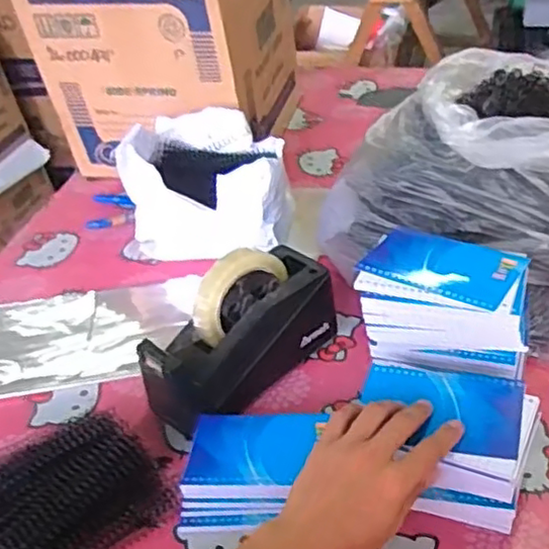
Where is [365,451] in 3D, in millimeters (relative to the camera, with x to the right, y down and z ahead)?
(65, 126, 457)

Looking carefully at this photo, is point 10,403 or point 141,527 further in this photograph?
point 10,403

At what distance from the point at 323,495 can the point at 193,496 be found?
0.589 ft

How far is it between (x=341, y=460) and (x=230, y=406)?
0.22 metres

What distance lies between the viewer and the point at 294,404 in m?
0.68

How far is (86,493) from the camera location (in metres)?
0.57

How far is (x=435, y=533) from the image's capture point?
526 millimetres

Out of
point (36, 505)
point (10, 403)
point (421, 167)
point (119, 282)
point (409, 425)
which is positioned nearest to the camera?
point (409, 425)

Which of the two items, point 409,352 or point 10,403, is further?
point 10,403

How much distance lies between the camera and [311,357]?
2.367ft

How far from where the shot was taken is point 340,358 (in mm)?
718

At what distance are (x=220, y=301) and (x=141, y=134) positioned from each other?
0.34m

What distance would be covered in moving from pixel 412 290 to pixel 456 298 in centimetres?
3.8

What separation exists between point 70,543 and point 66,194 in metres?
0.68

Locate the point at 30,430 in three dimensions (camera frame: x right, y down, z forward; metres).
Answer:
(-0.237, 0.158, 0.688)

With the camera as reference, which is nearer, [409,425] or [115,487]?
[409,425]

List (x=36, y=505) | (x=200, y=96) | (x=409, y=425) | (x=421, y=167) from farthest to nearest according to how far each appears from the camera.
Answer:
(x=200, y=96)
(x=421, y=167)
(x=36, y=505)
(x=409, y=425)

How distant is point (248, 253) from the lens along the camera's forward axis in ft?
2.20

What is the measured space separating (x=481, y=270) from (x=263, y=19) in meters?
0.66

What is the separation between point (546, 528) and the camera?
0.51 m

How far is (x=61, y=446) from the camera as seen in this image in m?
0.61

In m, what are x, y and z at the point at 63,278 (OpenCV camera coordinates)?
(-0.272, 0.012, 0.939)

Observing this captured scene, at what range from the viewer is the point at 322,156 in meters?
1.10
